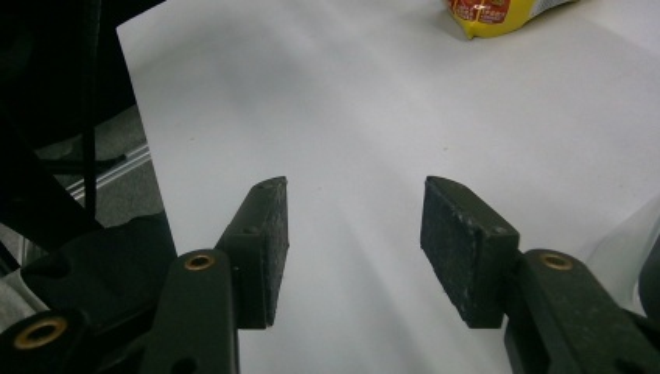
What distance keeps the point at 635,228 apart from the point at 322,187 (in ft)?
0.512

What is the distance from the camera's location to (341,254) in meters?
0.183

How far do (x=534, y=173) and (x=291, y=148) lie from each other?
0.476 feet

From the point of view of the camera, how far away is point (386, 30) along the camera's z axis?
0.269 m

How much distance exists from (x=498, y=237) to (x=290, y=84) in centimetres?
22.1

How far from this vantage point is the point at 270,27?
0.306 metres

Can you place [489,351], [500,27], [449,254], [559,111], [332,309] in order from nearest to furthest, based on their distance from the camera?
[449,254] < [489,351] < [332,309] < [559,111] < [500,27]

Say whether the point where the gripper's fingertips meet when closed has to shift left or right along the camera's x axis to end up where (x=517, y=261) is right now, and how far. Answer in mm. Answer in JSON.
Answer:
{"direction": "right", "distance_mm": 31}

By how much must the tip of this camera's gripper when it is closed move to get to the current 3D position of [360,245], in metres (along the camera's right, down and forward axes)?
(0.008, 0.025, 0.071)

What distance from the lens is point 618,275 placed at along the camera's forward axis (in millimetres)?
146

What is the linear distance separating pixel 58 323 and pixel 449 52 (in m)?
0.256

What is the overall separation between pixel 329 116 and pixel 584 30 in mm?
179

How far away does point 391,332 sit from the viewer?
6.22 inches

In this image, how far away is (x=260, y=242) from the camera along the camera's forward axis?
2.85 inches

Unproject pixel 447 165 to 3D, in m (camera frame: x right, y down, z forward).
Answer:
(0.068, -0.012, 0.195)

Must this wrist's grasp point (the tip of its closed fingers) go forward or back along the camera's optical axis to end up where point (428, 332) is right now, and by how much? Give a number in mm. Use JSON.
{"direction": "forward", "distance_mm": 42}

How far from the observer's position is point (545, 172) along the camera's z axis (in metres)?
0.180

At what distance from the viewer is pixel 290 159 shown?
8.85 inches

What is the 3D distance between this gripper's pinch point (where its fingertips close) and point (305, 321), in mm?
86

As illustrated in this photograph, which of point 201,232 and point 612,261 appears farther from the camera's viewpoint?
point 201,232

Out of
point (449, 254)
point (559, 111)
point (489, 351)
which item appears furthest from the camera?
point (559, 111)

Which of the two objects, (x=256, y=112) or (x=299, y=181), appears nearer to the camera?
(x=299, y=181)

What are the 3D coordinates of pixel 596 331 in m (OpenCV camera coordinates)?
(0.041, 0.022, 0.051)

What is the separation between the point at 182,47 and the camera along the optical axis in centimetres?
32.2

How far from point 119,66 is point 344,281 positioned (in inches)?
49.67

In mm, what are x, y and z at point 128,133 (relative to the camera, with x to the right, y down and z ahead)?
(-787, -209, 1318)

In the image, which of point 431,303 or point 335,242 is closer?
point 431,303
